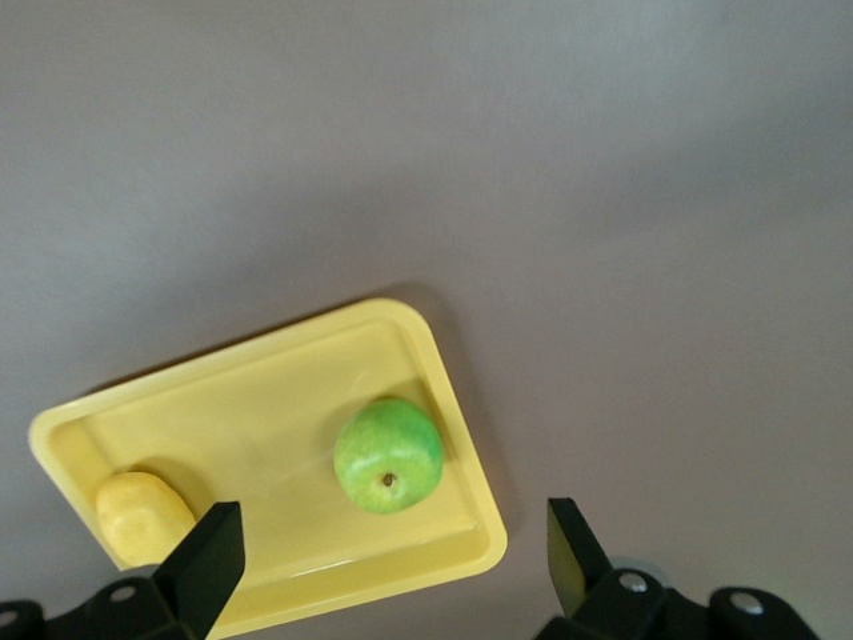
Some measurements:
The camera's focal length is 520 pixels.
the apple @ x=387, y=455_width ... 8 centimetres
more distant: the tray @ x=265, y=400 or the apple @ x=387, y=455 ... the tray
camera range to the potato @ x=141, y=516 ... 41 centimetres
